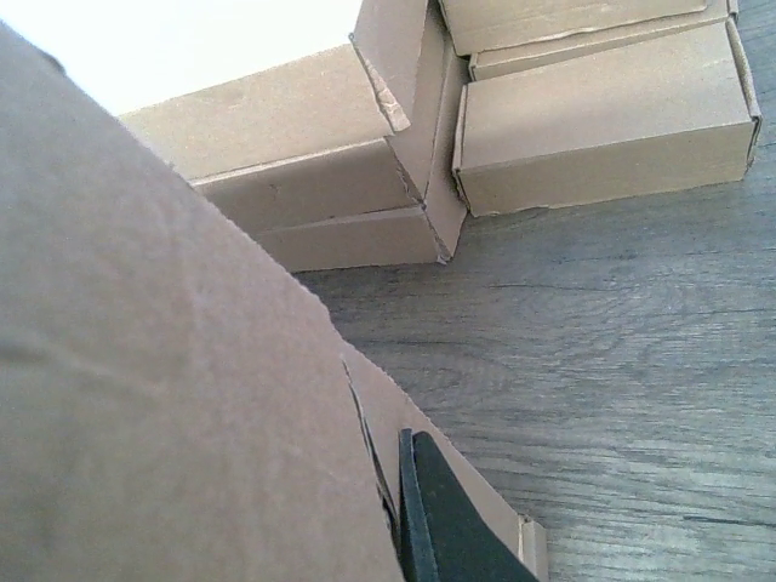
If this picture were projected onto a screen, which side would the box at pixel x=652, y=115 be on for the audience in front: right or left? right
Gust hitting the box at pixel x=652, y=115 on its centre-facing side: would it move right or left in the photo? right
